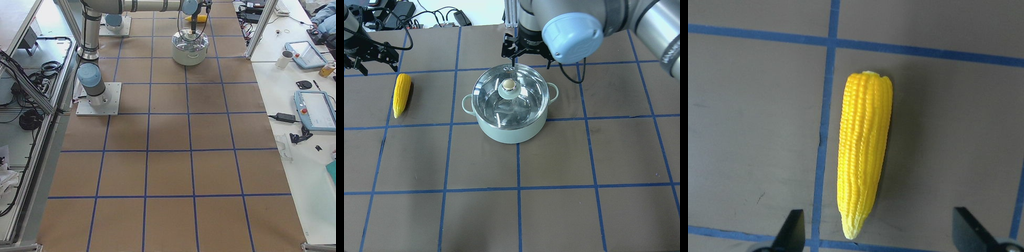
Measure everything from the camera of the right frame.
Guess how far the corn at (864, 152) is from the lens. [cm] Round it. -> About 24 cm
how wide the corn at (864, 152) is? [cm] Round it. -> About 5 cm
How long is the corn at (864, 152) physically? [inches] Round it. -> About 7 in
